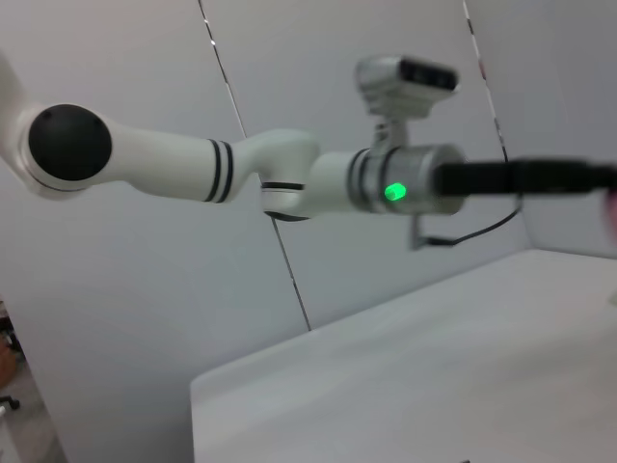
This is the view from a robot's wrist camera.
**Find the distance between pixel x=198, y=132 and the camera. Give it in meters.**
Around 0.875 m.

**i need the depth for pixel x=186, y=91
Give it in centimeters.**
It's roughly 86.6 cm from the lens.

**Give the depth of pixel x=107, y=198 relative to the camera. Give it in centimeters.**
85.6 cm.

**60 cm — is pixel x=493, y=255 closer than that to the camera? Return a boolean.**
False

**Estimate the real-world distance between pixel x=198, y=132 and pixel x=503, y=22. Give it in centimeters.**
Close to 48.1 cm.

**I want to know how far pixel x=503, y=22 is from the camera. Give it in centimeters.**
Close to 86.9 cm.

